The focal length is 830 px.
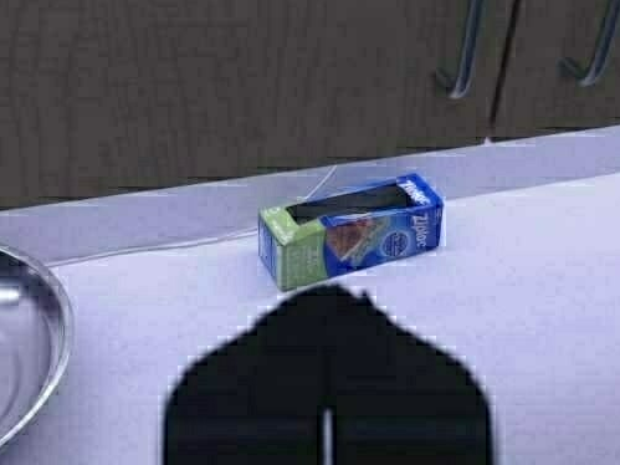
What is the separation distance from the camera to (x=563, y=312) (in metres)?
0.773

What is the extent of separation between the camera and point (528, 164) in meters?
0.883

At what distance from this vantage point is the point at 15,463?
2.075 ft

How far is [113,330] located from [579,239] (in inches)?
18.66

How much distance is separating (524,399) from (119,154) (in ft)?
1.321

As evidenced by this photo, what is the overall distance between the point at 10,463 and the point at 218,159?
30.7 cm

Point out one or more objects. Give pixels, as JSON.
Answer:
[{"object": "Ziploc box", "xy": [352, 229]}]

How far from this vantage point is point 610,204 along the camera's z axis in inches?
35.56

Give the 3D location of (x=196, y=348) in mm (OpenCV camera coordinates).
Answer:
(-98, 101, 724)

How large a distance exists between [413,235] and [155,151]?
0.249 m

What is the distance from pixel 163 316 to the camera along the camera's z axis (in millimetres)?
756

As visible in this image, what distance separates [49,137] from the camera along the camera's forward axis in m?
0.698

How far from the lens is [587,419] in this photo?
0.676 m

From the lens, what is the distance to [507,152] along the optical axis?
86.2 cm

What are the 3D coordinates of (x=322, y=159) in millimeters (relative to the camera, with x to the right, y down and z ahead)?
(12, -69, 794)
